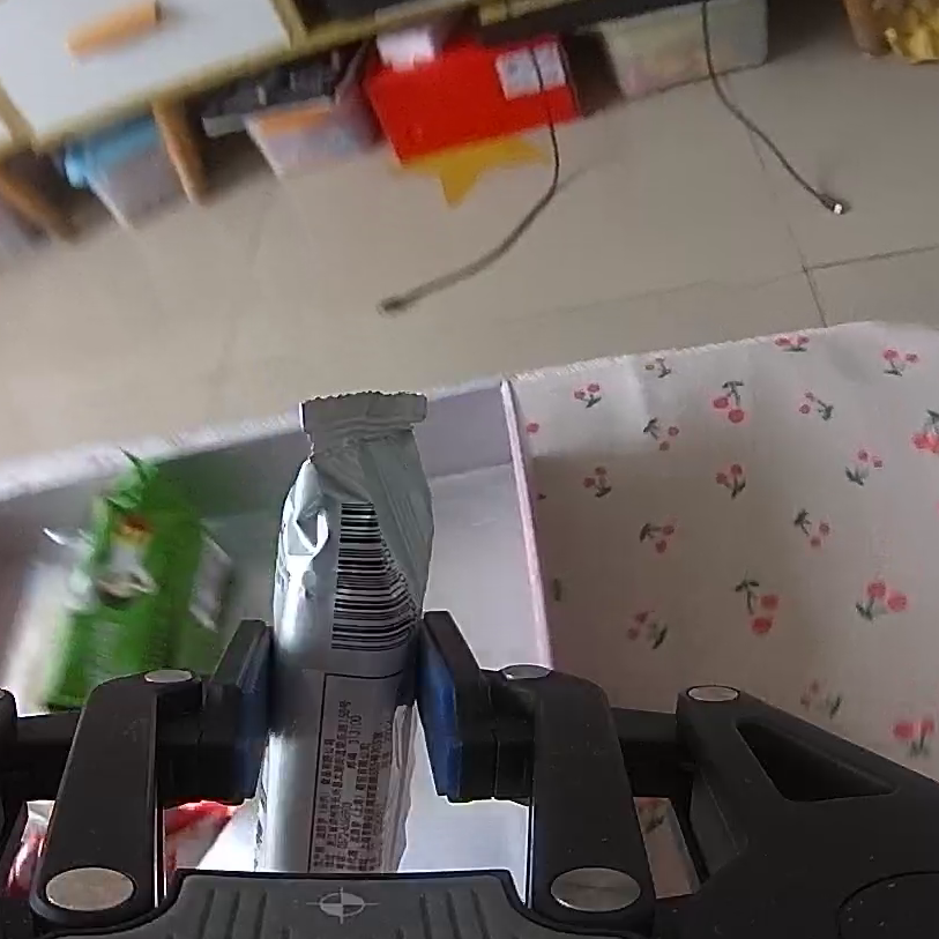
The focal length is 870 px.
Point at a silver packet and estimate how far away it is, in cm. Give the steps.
Pixel: (358, 506)
Edges: (274, 627), (415, 639)
Apparent size = sqrt((415 - 274)^2 + (639 - 627)^2) = 142 px
Physical size ≈ 1.9 cm
Distance = focal length * physical size / apparent size = 870 * 1.9 / 142 = 11.6 cm
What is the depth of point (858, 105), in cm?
77.6
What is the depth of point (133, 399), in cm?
94.0
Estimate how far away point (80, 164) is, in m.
1.069
